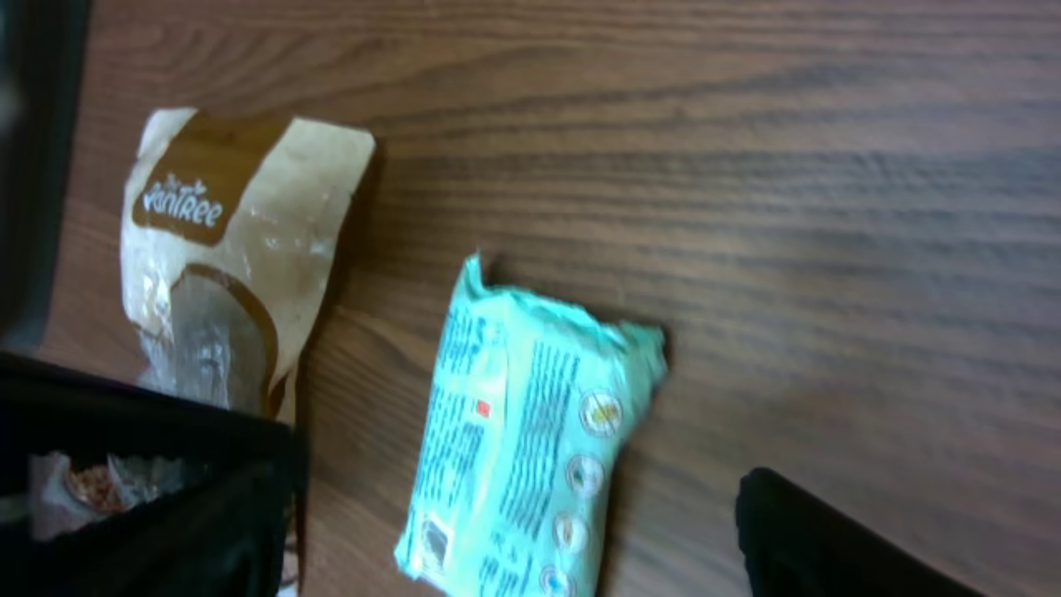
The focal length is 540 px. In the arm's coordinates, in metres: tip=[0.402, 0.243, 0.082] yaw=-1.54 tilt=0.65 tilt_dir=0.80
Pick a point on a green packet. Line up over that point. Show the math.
Green packet: at (551, 373)
Where the gripper would land: (633, 423)
Offset right in the image ≈ -0.024 m
Offset up in the image ≈ 0.014 m
Image right, in the arm's axes = (cos(yaw), sin(yaw)) = (cos(-1.54), sin(-1.54)) = (0.031, -1.000)
Image up, in the arm's axes = (-sin(yaw), cos(yaw)) = (1.000, 0.031)
Move = offset right × image right + offset up × image up = -0.024 × (0.031, -1.000) + 0.014 × (1.000, 0.031) = (0.013, 0.024) m
New position = tip + move = (0.402, 0.243) + (0.013, 0.024) = (0.415, 0.267) m
Length of the move = √(0.013² + 0.024²) = 0.027 m
Lined up before the move (within 0.02 m)? 0.027 ≥ 0.02, so no
